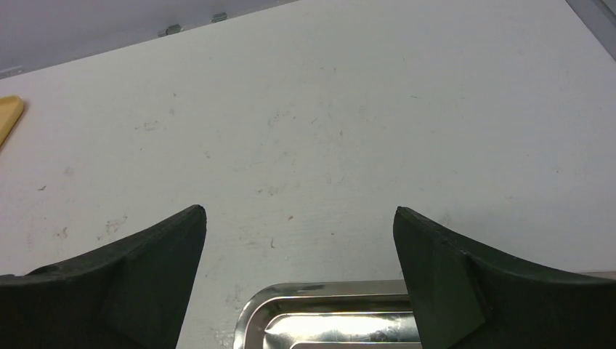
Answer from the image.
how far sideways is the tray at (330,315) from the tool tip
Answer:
Something like 21mm right.
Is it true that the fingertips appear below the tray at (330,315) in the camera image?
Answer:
No.
